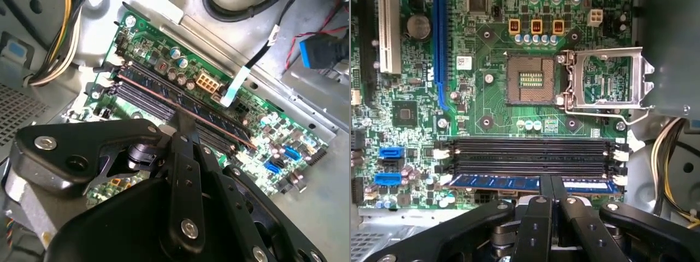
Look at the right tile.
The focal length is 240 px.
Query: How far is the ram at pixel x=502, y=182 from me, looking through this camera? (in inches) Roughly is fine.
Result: 8
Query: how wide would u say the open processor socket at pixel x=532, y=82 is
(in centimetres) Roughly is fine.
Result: 4
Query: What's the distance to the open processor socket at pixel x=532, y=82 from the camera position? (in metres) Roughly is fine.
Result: 0.21
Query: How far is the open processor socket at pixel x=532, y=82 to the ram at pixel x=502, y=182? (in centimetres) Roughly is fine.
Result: 9
